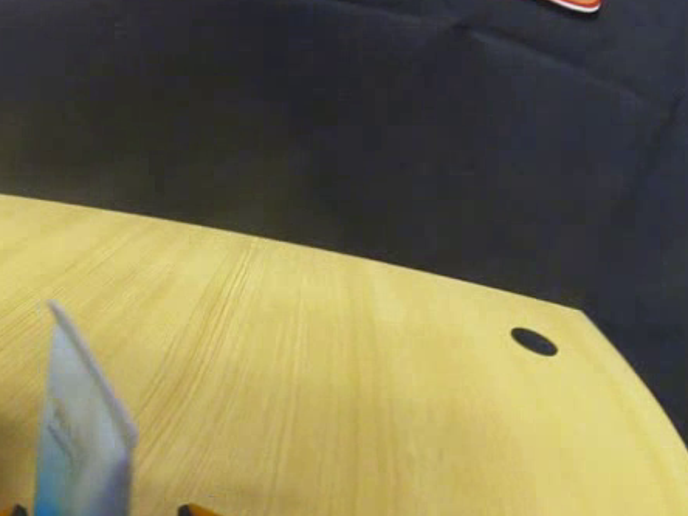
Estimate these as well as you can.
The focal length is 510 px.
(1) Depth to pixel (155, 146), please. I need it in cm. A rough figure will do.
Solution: Approximately 50 centimeters
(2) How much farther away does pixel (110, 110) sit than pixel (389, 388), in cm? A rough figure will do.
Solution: Approximately 15 centimeters
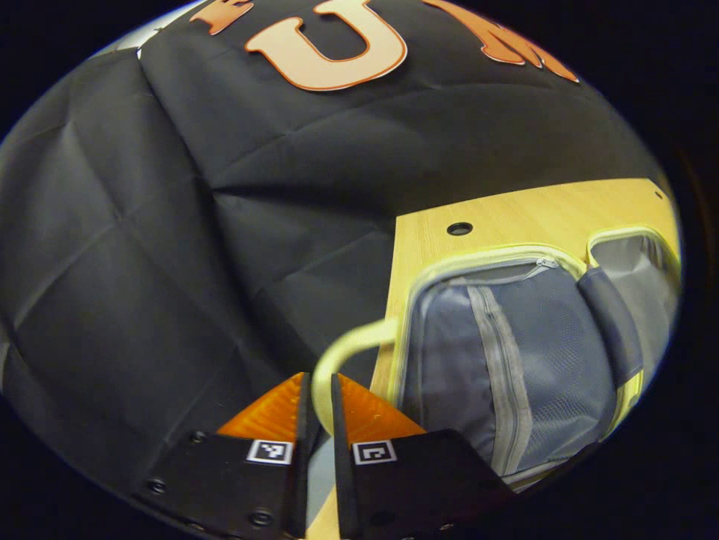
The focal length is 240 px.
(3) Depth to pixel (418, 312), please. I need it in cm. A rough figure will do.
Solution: Approximately 29 centimeters
